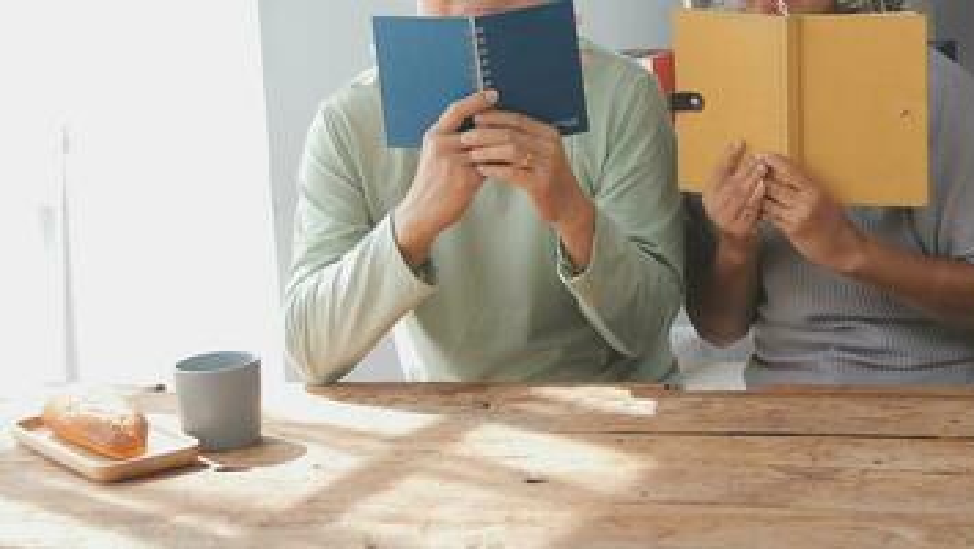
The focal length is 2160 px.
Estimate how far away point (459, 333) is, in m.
2.694
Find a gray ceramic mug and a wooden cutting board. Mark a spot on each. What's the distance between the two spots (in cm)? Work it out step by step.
Gray ceramic mug: pixel (220, 399), depth ~ 226.2 cm
Wooden cutting board: pixel (111, 468), depth ~ 217.8 cm
Offset in the image plane ~ 11.3 cm
Depth offset = 226.2 - 217.8 = 8.4 cm
Total distance = sqrt(offset in the image plane**2 + depth offset**2) = sqrt(11.3**2 + 8.4**2) = 14.1 cm
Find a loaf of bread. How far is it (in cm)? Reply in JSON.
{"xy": [97, 424], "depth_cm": 224.0}
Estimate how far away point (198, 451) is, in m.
2.256
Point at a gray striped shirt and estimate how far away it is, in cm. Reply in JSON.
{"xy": [873, 317], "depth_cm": 261.0}
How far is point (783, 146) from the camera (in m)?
2.430
